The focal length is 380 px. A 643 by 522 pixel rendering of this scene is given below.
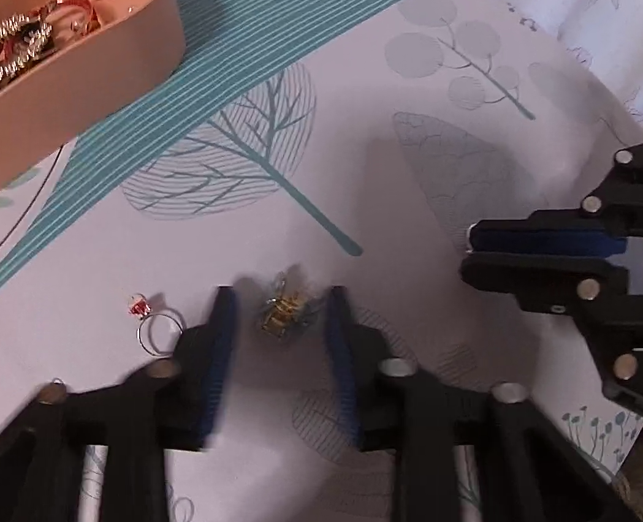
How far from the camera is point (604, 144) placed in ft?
0.561

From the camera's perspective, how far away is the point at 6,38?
0.408 feet

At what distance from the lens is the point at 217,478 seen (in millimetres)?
118

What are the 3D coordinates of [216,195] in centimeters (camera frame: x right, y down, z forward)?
(-4.1, -2.5, 14.2)

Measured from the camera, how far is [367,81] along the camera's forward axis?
16.2 centimetres

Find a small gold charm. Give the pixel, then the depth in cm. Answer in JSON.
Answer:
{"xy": [286, 313], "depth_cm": 13.0}

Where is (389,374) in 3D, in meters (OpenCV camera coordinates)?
(0.016, 0.026, 0.084)

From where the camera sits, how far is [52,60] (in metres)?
0.099

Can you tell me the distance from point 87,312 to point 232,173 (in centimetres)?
8.1

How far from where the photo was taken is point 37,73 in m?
0.098

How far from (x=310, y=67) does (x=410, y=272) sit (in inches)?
4.10

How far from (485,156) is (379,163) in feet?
0.175

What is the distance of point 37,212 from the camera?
132mm

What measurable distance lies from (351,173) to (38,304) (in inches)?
5.61

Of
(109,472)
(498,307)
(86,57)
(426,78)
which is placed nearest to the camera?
(109,472)

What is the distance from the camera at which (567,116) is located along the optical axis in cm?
17.2

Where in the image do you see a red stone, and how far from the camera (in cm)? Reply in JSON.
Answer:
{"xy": [152, 327], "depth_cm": 12.8}

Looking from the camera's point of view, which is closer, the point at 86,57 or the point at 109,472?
the point at 109,472

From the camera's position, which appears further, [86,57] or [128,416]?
[86,57]
